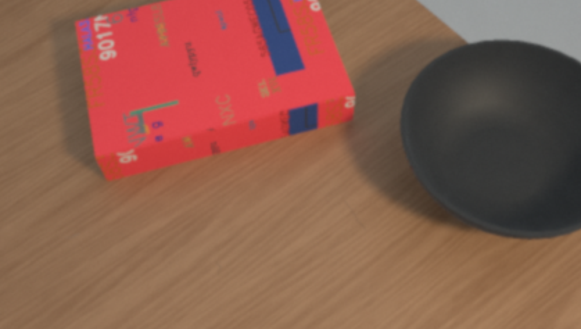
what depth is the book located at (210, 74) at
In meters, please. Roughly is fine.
roughly 0.51 metres
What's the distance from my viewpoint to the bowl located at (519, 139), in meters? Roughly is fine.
roughly 0.51 metres
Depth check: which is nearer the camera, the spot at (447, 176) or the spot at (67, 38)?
the spot at (447, 176)
